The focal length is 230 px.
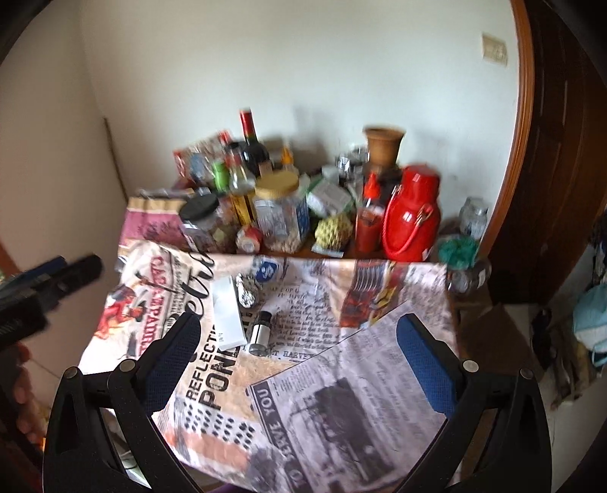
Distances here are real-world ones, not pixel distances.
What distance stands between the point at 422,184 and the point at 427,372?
0.33 metres

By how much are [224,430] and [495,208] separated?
99.3 cm

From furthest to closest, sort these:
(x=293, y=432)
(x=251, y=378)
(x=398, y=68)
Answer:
(x=398, y=68)
(x=251, y=378)
(x=293, y=432)

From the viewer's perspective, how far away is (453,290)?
63.0 centimetres

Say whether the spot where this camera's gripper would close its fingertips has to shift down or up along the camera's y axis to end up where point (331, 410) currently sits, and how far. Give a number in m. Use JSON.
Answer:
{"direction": "down", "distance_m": 0.189}

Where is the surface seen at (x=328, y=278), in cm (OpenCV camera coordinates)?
(6.1, 5.5, 44.8)

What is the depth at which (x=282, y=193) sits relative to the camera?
1.428 ft

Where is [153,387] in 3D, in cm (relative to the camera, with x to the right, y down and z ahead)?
(-5.2, 5.0, 6.2)

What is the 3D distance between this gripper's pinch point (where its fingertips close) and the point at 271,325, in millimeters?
282

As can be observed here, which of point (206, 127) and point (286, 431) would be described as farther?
point (206, 127)

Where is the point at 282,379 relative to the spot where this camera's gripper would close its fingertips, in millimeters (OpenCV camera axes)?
(-24, 161, 188)

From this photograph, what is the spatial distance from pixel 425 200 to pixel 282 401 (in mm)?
384

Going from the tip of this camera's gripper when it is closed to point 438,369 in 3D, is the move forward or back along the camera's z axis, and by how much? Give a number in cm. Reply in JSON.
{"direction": "back", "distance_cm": 6.2}

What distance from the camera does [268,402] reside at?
0.29 m

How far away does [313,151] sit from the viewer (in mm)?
651

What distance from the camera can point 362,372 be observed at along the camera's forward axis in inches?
12.06

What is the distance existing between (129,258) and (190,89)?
1.766 feet

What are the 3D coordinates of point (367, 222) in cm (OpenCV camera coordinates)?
(14.0, -5.5, 44.8)

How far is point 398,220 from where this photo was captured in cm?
38.6

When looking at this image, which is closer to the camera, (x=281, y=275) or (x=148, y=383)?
(x=148, y=383)

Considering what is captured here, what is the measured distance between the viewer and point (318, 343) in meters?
0.36

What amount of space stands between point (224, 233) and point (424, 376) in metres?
0.48

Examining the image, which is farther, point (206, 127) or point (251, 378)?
point (206, 127)

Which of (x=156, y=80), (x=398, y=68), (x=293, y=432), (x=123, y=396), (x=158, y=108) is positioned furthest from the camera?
(x=158, y=108)

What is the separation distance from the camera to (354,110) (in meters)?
0.54

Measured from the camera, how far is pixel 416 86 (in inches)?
17.55

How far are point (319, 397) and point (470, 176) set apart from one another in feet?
2.47
